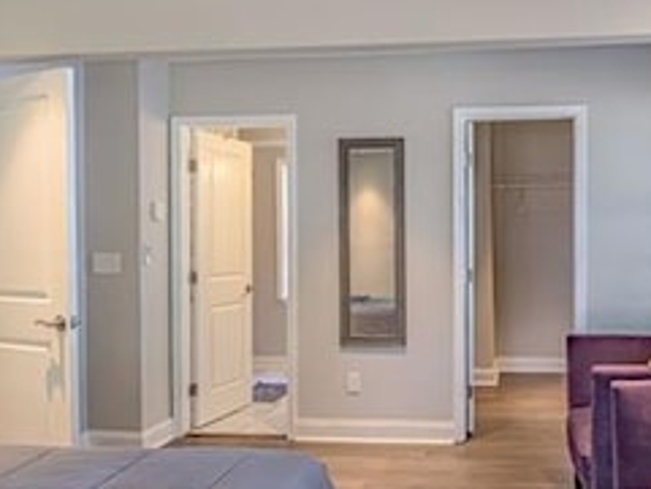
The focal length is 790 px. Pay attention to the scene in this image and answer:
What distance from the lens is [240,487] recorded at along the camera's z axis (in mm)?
2081

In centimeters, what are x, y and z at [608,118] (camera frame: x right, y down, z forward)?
(179, -80, 475)

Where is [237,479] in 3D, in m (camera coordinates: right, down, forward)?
(-0.22, 0.62, 2.15)

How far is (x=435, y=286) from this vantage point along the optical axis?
5.01 m

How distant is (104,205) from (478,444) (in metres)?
2.75

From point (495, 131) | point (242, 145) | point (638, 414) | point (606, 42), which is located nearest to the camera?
point (638, 414)

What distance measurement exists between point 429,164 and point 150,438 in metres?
2.43

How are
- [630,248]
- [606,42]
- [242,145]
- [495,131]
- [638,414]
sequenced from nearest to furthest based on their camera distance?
[638,414]
[606,42]
[630,248]
[242,145]
[495,131]

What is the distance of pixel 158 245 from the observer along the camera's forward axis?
17.3ft

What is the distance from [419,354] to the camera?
16.6 ft

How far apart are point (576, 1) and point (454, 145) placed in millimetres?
1805

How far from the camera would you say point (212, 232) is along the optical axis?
5.79 meters

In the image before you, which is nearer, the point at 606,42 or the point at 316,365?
the point at 606,42

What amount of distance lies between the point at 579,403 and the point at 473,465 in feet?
2.95

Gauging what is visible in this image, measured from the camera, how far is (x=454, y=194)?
4.95 m

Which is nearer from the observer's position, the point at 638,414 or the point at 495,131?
the point at 638,414

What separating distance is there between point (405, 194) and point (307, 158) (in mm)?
679

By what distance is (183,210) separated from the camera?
5436 mm

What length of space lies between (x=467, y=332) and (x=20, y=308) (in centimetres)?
252

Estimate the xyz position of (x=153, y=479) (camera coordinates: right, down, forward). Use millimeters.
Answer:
(-436, 625, 2197)

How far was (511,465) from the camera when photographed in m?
4.45

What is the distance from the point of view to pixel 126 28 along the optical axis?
149 inches

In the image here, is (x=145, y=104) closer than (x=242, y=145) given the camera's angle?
Yes
